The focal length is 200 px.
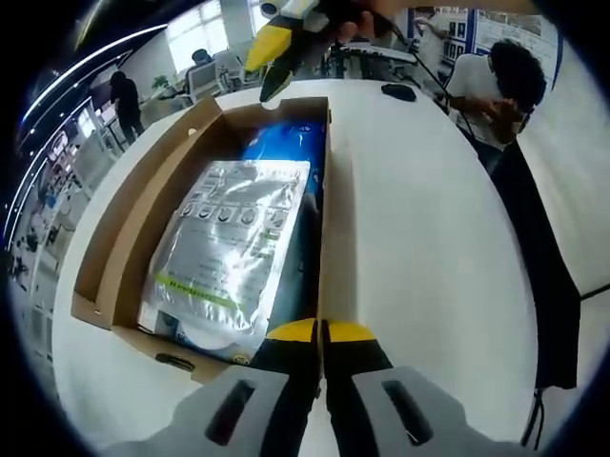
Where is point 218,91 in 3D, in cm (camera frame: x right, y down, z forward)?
(-134.1, -192.3, 200.9)

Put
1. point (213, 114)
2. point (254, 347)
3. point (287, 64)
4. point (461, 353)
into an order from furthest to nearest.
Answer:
point (213, 114), point (287, 64), point (461, 353), point (254, 347)

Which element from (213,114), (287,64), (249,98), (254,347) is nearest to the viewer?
(254,347)

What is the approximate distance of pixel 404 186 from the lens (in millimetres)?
244

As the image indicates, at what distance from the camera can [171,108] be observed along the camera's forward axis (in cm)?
217.7

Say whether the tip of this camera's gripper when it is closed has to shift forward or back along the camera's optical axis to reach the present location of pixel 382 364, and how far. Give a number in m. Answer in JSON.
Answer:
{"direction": "back", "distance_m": 0.060}

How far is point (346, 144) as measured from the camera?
0.302 meters

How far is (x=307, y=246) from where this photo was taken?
0.535 feet

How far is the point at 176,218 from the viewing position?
0.152 meters

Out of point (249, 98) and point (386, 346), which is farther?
point (249, 98)

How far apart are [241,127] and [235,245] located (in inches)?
7.78

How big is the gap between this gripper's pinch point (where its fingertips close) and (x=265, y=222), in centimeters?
7.2

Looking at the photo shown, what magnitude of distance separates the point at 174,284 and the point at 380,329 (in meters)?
0.173

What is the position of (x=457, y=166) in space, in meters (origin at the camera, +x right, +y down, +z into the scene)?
(0.237, -0.112, 0.265)

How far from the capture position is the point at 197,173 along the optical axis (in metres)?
0.194

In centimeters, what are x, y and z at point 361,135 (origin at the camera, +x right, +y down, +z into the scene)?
(7.8, -16.8, 31.5)

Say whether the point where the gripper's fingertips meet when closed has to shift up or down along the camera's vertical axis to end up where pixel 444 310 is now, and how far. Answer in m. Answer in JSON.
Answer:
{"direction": "down", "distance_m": 0.025}

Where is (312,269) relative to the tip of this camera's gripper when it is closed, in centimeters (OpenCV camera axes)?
(-0.1, -1.9, 4.2)

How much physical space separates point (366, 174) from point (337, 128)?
140 mm

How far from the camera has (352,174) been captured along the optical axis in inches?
10.26

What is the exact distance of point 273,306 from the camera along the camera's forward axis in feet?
0.383

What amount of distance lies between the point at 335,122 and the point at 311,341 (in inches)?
14.79

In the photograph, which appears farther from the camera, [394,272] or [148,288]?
[394,272]

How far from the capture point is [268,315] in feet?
0.370

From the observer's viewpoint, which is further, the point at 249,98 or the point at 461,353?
the point at 249,98

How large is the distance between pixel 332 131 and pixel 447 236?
25.6 cm

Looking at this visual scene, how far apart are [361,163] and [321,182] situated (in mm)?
123
